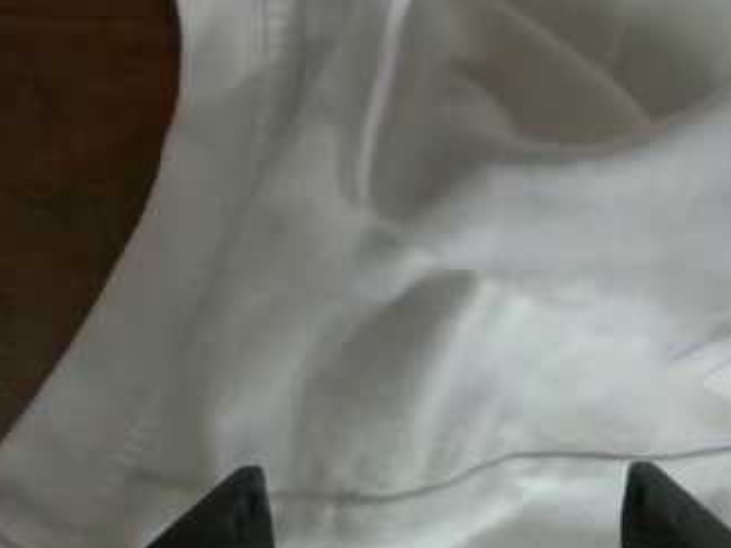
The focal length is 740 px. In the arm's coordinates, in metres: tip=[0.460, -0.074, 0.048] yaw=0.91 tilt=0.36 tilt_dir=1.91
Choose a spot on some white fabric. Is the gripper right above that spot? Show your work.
White fabric: at (499, 279)
Going straight down, the gripper lands at: (399, 379)
Error right in the picture ~ 0.019 m
Error up in the picture ~ 0.019 m
Picture right, in the arm's axes = (cos(yaw), sin(yaw)) = (cos(0.91), sin(0.91)) = (0.614, 0.790)
Picture up, in the arm's axes = (-sin(yaw), cos(yaw)) = (-0.790, 0.614)
Move = error right * picture right + error up * picture up = 0.019 * (0.614, 0.790) + 0.019 * (-0.790, 0.614) = (-0.003, 0.027) m
New position = tip + move = (0.460, -0.074) + (-0.003, 0.027) = (0.457, -0.047) m
Distance to move = sqrt((-0.003)**2 + 0.027**2) = 0.027 m
Lined up (within 0.02 m)? 0.027 >= 0.02, so no
